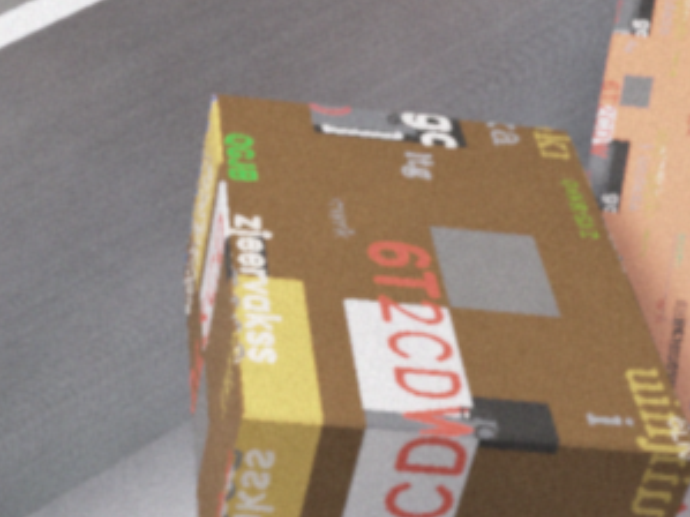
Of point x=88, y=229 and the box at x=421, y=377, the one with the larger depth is point x=88, y=229.
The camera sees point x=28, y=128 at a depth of 457 millimeters.
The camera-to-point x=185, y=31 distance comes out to 476 millimeters.
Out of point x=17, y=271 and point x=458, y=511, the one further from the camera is point x=17, y=271.
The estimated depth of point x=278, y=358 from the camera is 345 millimeters.
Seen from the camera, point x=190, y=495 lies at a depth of 599 millimeters.
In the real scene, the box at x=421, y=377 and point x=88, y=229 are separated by 184 millimeters, point to point.
